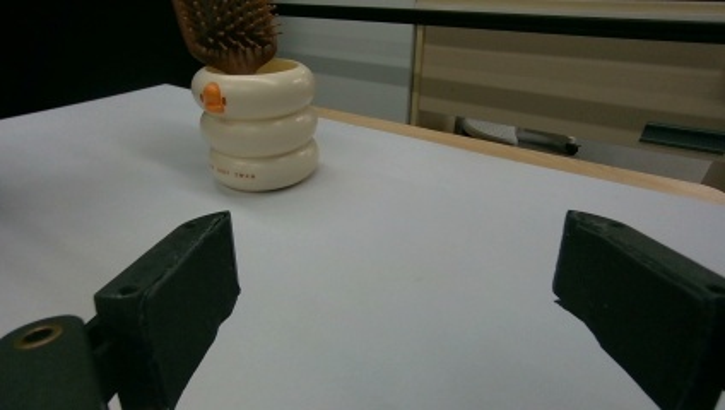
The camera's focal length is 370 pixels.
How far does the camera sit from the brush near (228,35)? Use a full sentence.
Relative to the camera, the brush near (228,35) sits at a depth of 30.6 cm.
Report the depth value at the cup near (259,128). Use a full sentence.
Relative to the camera, the cup near (259,128) sits at a depth of 29.9 cm.
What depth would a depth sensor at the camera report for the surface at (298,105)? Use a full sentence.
From the lens, the surface at (298,105) is about 30.6 cm away.
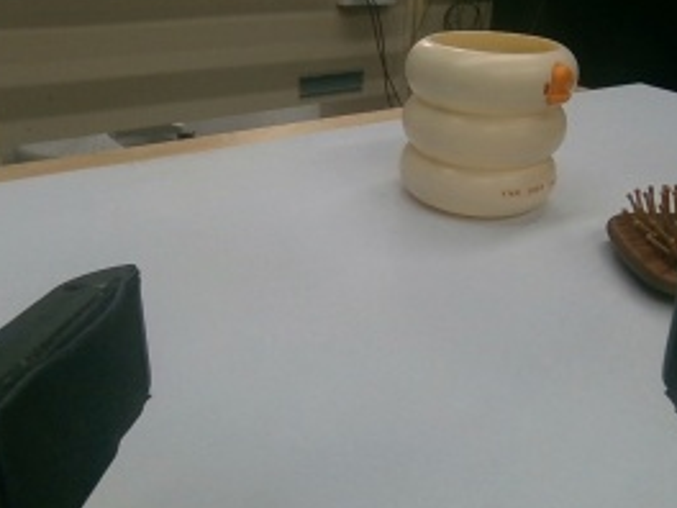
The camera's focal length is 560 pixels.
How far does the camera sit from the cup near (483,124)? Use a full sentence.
Relative to the camera, the cup near (483,124) sits at a depth of 31.6 cm.
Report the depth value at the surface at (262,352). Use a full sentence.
Relative to the camera, the surface at (262,352) sits at a depth of 23.8 cm.
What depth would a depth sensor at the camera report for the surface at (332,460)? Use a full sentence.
From the lens, the surface at (332,460) is about 19.0 cm away.
